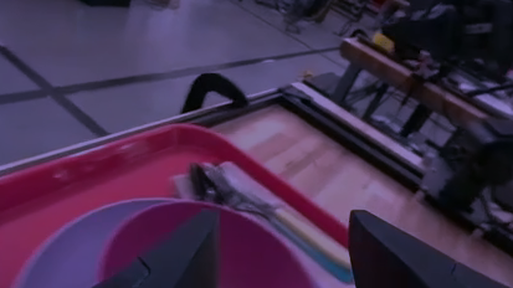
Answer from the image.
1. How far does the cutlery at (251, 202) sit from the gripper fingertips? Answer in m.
Close to 0.367 m.
